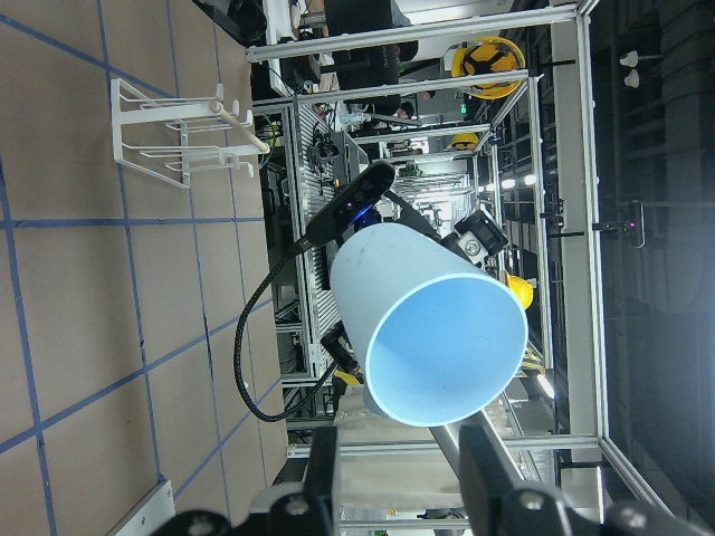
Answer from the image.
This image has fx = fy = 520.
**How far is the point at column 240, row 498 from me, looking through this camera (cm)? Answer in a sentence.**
The point at column 240, row 498 sits 120 centimetres from the camera.

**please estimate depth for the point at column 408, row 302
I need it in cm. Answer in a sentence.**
Along the camera's viewing axis, the point at column 408, row 302 is 29 centimetres out.

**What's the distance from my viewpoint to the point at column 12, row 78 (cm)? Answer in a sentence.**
The distance from the camera to the point at column 12, row 78 is 60 centimetres.

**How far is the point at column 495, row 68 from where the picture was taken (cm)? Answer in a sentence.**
Along the camera's viewing axis, the point at column 495, row 68 is 201 centimetres out.

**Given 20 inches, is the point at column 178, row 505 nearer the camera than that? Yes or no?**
No

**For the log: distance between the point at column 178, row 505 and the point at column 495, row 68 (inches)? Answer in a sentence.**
Going straight from the point at column 178, row 505 to the point at column 495, row 68 covers 72 inches.

